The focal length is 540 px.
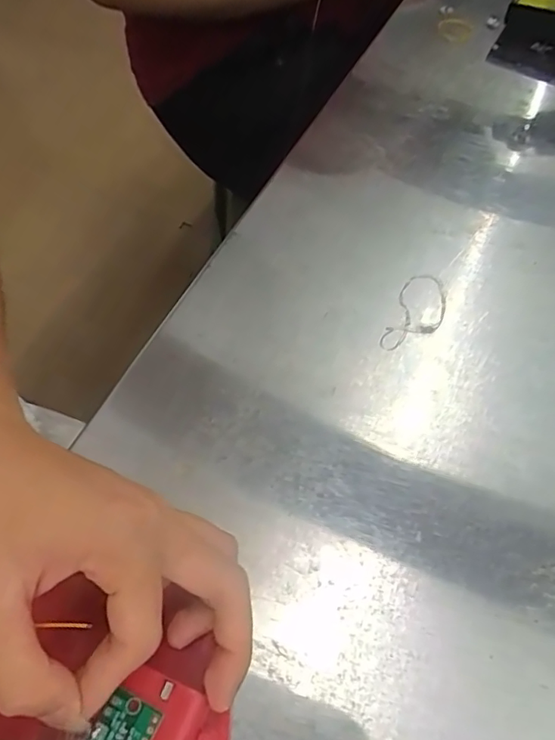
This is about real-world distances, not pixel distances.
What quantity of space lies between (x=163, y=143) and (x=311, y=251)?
1197mm

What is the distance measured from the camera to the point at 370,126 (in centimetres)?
43.4

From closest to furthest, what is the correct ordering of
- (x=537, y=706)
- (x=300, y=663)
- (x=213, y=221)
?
(x=300, y=663) < (x=537, y=706) < (x=213, y=221)

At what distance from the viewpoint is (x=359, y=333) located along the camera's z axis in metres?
0.327

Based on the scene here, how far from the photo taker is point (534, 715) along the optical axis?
0.582 metres

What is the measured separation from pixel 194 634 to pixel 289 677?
0.046 metres

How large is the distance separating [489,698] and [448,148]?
1.938 feet

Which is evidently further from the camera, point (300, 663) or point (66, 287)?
point (66, 287)

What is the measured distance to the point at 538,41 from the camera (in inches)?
18.94

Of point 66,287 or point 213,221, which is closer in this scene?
point 213,221

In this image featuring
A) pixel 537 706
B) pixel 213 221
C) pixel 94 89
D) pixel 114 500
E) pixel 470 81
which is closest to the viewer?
pixel 114 500

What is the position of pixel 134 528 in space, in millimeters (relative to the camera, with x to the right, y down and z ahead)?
(-49, 55, 186)

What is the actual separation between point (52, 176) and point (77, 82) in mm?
285

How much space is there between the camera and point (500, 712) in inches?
23.47

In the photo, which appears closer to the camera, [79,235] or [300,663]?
[300,663]

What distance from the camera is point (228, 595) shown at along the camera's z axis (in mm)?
212

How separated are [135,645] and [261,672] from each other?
0.067 m

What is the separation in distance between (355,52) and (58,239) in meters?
1.353

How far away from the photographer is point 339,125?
428 mm

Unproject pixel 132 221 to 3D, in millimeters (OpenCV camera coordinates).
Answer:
(-408, -417, 1565)

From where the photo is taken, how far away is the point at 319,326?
328 mm

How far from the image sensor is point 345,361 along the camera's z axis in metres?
0.327

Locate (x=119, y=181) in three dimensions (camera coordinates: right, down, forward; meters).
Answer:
(-0.443, -0.532, 1.568)
